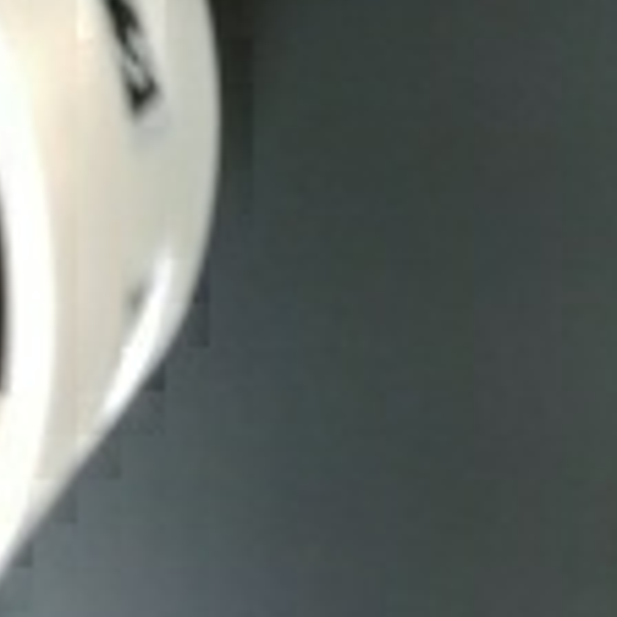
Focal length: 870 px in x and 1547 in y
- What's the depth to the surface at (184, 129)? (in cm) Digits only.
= 17.5
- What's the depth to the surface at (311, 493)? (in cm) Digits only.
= 21.8
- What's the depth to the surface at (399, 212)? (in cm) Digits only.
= 20.9
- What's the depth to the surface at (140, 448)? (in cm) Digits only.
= 21.5
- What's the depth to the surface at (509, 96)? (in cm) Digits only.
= 20.6
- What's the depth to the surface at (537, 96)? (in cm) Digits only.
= 20.7
